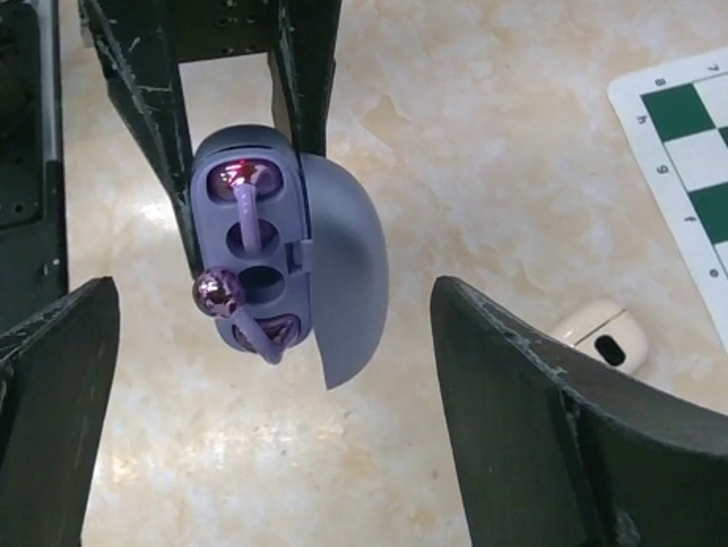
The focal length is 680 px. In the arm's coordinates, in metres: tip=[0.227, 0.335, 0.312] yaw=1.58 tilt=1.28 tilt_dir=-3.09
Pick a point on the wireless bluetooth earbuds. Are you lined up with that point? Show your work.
Wireless bluetooth earbuds: pixel (235, 180)
Going straight down, the gripper lands at: (288, 319)
Gap right in the image ~ -0.010 m
Gap up in the image ~ 0.026 m
Image right, in the arm's axes = (cos(yaw), sin(yaw)) = (cos(1.58), sin(1.58)) = (-0.009, 1.000)
Image up, in the arm's axes = (-sin(yaw), cos(yaw)) = (-1.000, -0.009)
Move = gap right * image right + gap up * image up = -0.010 * (-0.009, 1.000) + 0.026 * (-1.000, -0.009) = (-0.026, -0.010) m
Goal = tip + move = (0.227, 0.335) + (-0.026, -0.010) = (0.201, 0.325) m
Distance to move = sqrt((-0.026)**2 + (-0.010)**2) = 0.028 m
Lined up (within 0.02 m)? 0.028 >= 0.02, so no
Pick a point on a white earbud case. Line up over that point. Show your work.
White earbud case: pixel (602, 338)
Going straight down, the gripper lands at: (288, 319)
Gap right in the image ~ 0.154 m
Gap up in the image ~ 0.042 m (measured parallel to the ground, though from here the point appears below the landing spot)
Image right, in the arm's axes = (cos(yaw), sin(yaw)) = (cos(1.58), sin(1.58)) = (-0.009, 1.000)
Image up, in the arm's axes = (-sin(yaw), cos(yaw)) = (-1.000, -0.009)
Move = gap right * image right + gap up * image up = 0.154 * (-0.009, 1.000) + 0.042 * (-1.000, -0.009) = (-0.043, 0.154) m
Goal = tip + move = (0.227, 0.335) + (-0.043, 0.154) = (0.184, 0.489) m
Distance to move = sqrt((-0.043)**2 + 0.154**2) = 0.160 m
Already lined up (within 0.02 m)? 0.160 >= 0.02, so no
